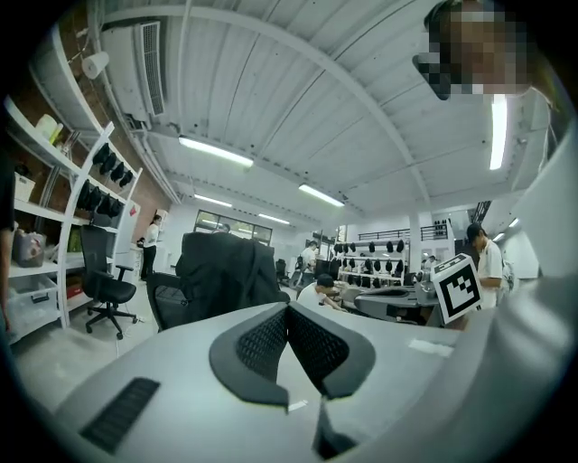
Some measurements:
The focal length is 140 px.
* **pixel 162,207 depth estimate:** 362 centimeters
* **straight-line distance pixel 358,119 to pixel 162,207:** 568 centimeters
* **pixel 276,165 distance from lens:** 262 centimeters
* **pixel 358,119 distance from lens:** 135 centimeters
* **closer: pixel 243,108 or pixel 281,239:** pixel 243,108
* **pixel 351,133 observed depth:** 158 centimeters
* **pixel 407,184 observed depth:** 222 centimeters
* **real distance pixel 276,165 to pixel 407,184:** 276 centimeters
